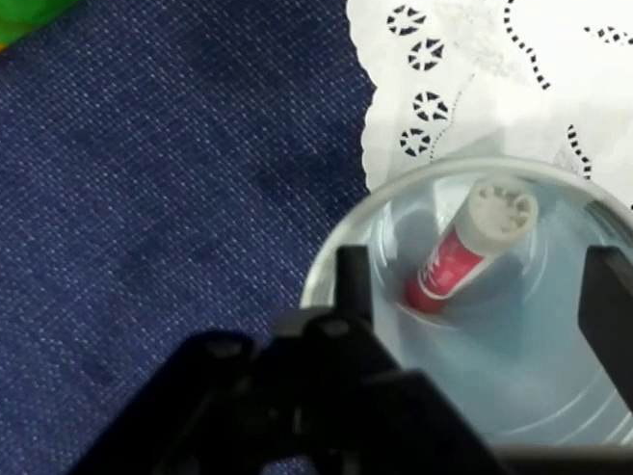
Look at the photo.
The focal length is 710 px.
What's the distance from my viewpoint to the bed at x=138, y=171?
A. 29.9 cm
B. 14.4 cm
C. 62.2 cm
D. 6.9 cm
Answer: A
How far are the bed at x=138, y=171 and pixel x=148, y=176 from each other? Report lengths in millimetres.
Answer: 5 mm
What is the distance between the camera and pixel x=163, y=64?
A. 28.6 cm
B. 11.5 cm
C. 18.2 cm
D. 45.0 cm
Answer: A
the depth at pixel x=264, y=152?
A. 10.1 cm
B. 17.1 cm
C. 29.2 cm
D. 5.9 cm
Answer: C
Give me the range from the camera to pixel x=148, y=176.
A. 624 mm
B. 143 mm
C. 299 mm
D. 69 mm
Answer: C
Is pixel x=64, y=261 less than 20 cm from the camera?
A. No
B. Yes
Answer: A
